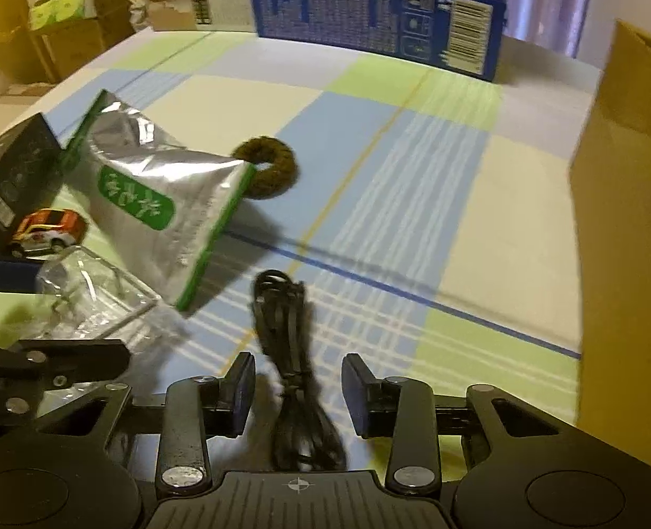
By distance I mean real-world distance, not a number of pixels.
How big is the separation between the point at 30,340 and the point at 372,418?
115 mm

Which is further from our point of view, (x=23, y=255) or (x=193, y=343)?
(x=23, y=255)

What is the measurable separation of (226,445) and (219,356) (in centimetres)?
4.3

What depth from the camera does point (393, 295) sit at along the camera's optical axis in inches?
7.71

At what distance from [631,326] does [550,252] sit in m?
0.093

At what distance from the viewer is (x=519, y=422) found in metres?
0.073

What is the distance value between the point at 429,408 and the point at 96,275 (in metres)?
0.167

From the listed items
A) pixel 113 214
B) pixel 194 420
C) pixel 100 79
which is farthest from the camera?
pixel 100 79

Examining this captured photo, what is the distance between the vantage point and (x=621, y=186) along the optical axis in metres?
0.156

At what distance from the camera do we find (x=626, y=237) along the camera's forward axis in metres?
0.143

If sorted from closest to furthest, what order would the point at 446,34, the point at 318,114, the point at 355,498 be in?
the point at 355,498, the point at 318,114, the point at 446,34

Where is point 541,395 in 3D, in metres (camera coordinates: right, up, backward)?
(0.103, -0.061, -0.160)

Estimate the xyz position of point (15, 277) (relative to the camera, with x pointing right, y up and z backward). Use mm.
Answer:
(-154, -6, -153)

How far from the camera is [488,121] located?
0.293 m

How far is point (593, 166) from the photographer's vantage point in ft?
0.654

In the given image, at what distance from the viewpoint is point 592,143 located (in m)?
0.205

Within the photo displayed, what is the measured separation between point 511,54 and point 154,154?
420mm

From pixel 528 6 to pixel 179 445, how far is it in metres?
1.405

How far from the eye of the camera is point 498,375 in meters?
0.167

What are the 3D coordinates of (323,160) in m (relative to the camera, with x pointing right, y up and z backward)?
(-0.001, 0.070, -0.262)

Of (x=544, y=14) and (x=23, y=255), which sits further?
(x=544, y=14)

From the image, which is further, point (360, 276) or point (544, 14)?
point (544, 14)

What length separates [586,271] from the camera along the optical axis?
0.622ft
